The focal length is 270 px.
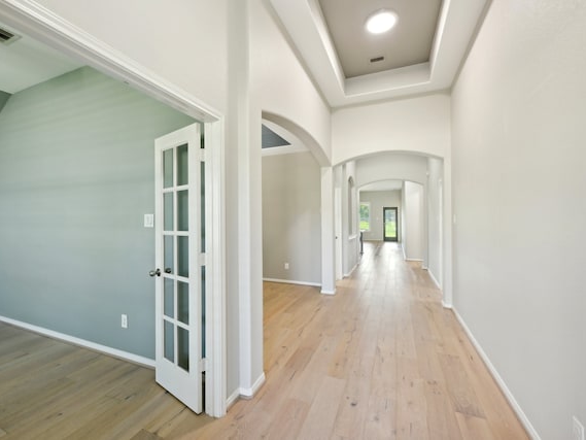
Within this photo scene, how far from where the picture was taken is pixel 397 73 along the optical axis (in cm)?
414

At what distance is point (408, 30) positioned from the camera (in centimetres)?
332

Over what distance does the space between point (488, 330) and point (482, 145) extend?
5.54 ft

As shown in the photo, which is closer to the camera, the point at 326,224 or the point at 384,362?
the point at 384,362

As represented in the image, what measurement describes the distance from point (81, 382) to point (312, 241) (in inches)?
161

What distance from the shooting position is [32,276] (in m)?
3.03

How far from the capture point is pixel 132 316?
2.43 meters

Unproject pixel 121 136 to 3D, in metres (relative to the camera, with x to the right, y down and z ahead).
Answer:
(-1.67, -0.81, 2.49)

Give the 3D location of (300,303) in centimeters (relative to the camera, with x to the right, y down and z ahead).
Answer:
(10, 135, 436)

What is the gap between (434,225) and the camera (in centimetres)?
611

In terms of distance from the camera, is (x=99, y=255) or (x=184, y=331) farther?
(x=99, y=255)

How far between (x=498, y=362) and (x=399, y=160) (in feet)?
19.2

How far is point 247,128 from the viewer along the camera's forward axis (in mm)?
1977

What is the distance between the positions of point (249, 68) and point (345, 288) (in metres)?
4.32

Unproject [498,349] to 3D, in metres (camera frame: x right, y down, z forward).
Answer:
(1.65, 1.05, 2.26)

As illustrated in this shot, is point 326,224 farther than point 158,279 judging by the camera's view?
Yes

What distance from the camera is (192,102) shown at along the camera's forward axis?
1545 mm

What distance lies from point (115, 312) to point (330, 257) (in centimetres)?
329

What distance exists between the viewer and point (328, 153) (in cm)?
448

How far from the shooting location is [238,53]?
6.58 ft

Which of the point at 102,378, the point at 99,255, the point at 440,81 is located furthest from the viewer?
the point at 440,81

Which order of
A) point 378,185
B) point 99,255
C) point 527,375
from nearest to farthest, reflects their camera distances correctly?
point 527,375 → point 99,255 → point 378,185

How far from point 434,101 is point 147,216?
13.9 feet
